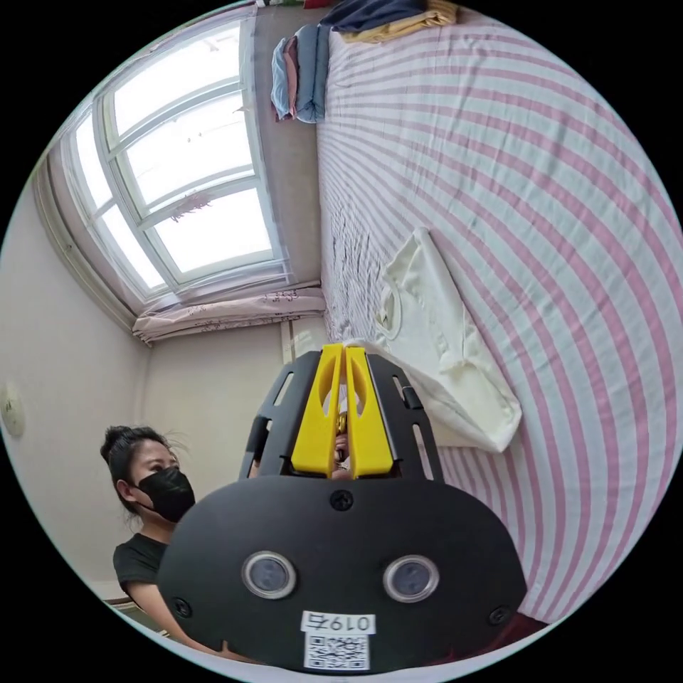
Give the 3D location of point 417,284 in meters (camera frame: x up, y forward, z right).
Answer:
(0.113, 0.341, 0.134)

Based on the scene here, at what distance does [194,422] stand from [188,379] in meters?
0.447

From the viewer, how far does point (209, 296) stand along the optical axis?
78.37 inches

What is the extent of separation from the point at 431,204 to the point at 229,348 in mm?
2205

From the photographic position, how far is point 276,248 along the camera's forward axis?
1.832m

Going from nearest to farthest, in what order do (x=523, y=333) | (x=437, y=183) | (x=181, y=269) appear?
(x=523, y=333)
(x=437, y=183)
(x=181, y=269)

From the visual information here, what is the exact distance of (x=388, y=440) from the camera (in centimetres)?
6.6

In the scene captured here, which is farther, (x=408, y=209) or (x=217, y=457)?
(x=217, y=457)

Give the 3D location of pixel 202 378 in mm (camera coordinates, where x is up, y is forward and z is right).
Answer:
(-332, 1732, -1458)

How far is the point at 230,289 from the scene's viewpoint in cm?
202.5

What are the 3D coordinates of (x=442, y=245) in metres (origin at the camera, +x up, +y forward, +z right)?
(0.158, 0.265, 0.154)

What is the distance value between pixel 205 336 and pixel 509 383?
8.474ft

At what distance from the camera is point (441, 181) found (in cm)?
21.4

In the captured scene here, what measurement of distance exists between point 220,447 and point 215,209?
219.3cm

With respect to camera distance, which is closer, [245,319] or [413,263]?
[413,263]

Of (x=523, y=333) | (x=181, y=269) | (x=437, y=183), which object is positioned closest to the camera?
(x=523, y=333)

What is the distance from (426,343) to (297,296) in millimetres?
2036

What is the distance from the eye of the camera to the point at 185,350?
6.040ft

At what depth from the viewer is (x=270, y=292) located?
7.211ft

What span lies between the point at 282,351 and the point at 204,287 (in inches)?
49.55

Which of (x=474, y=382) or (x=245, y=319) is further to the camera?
(x=245, y=319)

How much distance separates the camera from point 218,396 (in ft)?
5.500

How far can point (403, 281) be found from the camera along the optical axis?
386 millimetres
